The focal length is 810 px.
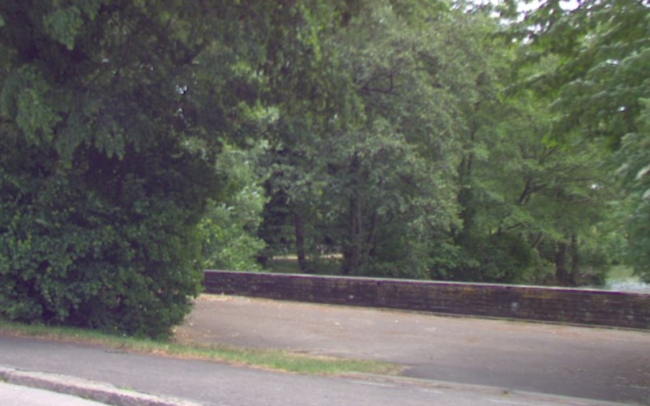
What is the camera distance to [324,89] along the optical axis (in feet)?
41.4

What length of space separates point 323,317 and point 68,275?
24.3 ft

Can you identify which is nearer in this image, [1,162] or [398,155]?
[1,162]

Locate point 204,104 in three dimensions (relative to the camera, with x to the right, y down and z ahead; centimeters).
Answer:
(-174, -138, 1159)

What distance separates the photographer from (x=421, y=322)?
1743 cm

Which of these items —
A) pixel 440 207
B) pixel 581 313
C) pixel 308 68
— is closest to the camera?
pixel 308 68

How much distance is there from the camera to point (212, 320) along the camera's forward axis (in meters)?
17.0

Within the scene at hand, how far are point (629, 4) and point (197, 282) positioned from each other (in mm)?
7281

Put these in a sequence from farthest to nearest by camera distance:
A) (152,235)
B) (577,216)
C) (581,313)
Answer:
(577,216) > (581,313) > (152,235)

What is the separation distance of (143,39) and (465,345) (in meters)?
7.38

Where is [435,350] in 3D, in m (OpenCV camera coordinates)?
(1.79, 2.42, 14.26)

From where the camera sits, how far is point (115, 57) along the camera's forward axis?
34.5 feet

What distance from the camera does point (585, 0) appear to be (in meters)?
9.71

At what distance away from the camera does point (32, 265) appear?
1098 centimetres

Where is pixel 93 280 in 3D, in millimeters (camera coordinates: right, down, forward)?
(-3487, 1153, 11877)

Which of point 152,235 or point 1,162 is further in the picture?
point 152,235

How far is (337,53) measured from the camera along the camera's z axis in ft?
37.2

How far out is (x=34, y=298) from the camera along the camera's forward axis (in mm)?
12185

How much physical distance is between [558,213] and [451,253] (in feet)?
18.1

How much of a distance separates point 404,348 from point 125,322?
16.1 feet

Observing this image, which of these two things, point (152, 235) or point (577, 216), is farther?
point (577, 216)

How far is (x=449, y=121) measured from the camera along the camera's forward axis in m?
30.7

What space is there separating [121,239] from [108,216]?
0.76 metres
